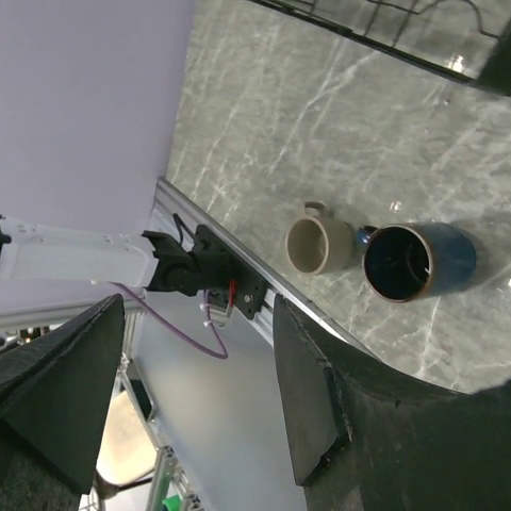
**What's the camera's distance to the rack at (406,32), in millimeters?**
Around 392mm

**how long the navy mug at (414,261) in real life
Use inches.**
Around 3.7in

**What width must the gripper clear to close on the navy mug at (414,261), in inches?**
Around 2.2in

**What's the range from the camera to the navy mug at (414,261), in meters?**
Around 0.370m

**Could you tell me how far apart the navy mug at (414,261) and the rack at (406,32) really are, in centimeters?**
Around 21.7cm

